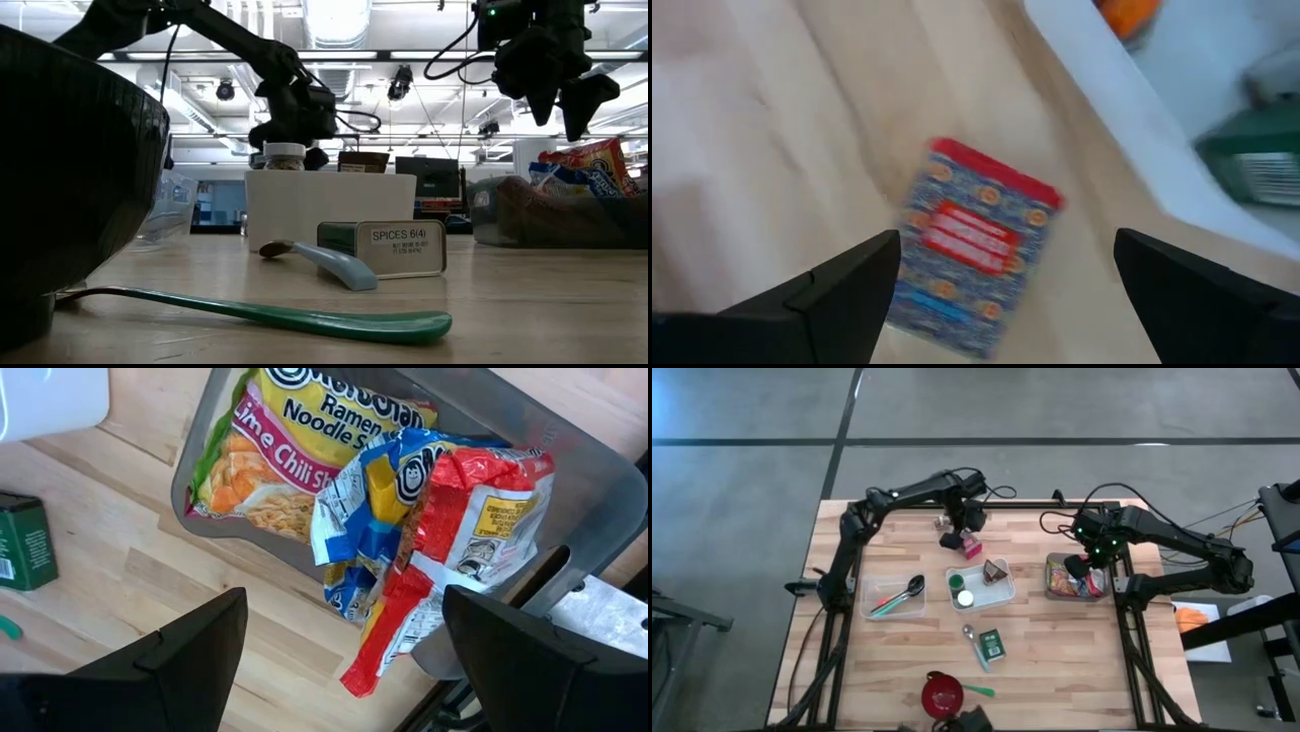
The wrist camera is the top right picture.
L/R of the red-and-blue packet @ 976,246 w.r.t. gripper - left
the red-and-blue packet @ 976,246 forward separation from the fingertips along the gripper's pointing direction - 1 in
